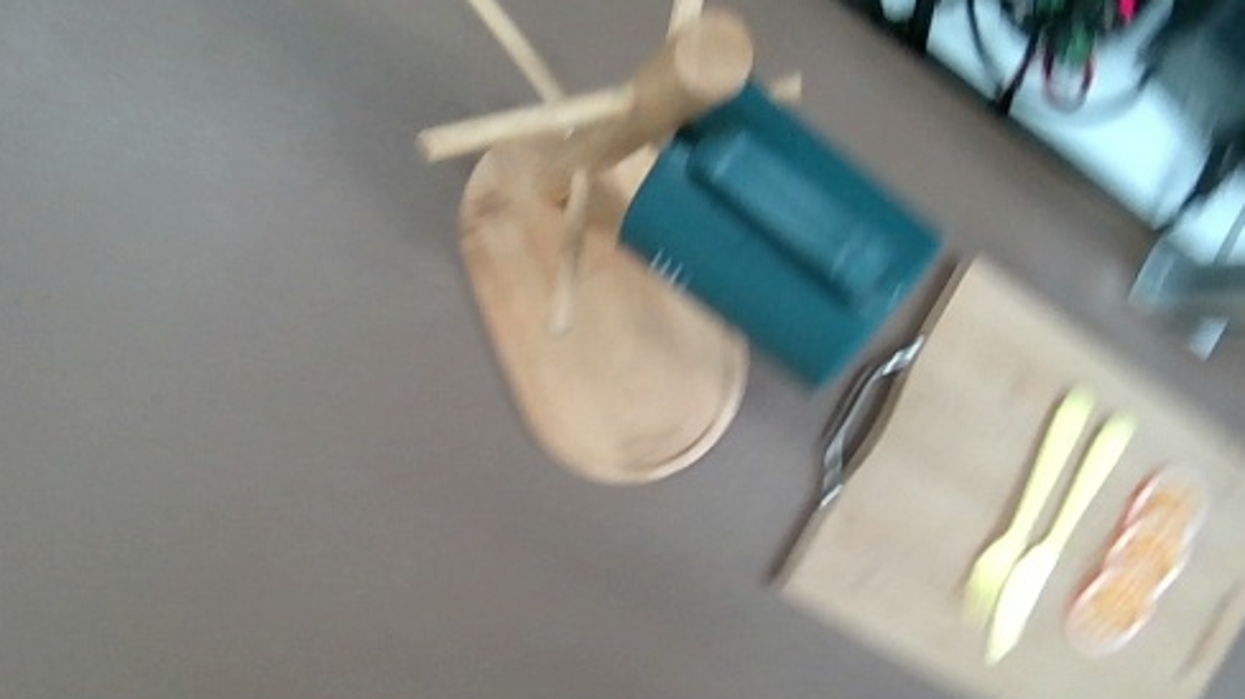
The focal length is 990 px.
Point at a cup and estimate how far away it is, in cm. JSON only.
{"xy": [776, 264], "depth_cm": 33.1}
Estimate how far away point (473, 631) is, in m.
0.593
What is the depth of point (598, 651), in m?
0.613
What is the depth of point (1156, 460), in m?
0.664
